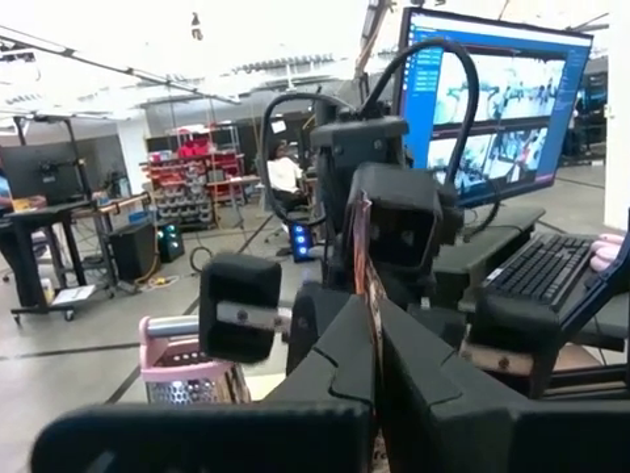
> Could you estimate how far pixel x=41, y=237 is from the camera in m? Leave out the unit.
3.93
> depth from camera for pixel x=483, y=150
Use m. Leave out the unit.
1.02
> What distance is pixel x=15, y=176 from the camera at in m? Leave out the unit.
3.52
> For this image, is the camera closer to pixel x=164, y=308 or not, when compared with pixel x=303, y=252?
Yes
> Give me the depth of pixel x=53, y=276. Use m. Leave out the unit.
4.04
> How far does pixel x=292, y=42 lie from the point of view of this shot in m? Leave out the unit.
4.73
